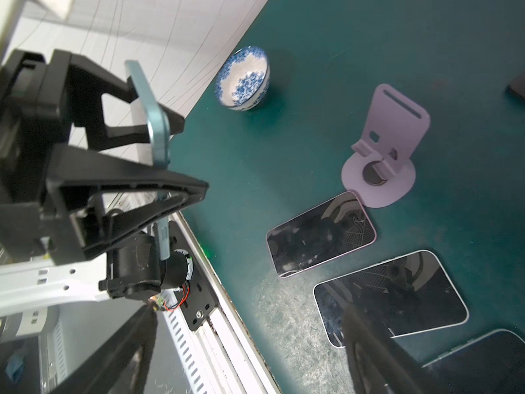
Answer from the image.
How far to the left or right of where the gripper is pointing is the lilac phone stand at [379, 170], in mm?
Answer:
Right: 149 mm
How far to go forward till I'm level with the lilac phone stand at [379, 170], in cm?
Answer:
16.8 cm
